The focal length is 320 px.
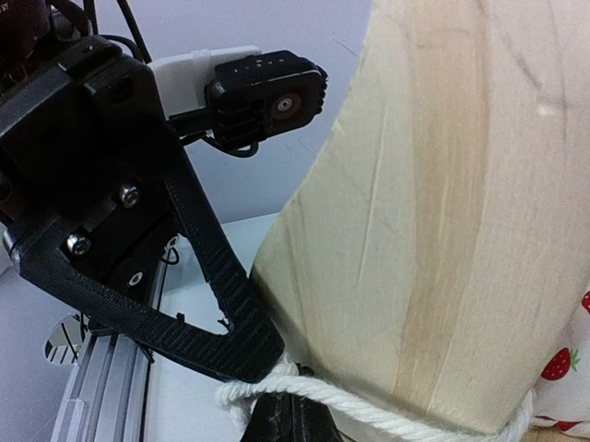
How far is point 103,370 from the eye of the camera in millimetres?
266

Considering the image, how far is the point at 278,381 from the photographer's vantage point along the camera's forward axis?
0.077 metres

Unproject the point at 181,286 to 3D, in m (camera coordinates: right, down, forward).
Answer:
(-0.147, 0.088, 0.410)

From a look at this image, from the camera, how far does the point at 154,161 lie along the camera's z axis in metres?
0.088

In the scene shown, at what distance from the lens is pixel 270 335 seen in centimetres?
8.3

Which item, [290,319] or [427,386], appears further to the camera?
[290,319]

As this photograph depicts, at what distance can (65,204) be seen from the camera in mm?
76

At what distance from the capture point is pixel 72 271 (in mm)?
72

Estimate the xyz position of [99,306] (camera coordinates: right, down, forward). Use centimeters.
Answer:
(-5.1, 2.2, 7.2)

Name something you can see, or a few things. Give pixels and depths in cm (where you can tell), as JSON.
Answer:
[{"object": "wooden board", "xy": [442, 222], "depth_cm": 4.4}, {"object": "white tie string", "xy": [369, 407]}]

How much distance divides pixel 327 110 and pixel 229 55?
47.6 cm

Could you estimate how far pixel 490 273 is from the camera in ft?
0.133

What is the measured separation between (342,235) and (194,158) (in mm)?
527

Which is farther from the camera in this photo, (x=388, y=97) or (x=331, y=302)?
(x=331, y=302)

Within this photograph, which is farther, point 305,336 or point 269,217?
point 269,217

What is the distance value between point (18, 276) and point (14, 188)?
0.605m

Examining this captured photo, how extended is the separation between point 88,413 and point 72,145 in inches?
10.69

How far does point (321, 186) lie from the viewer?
0.198 feet
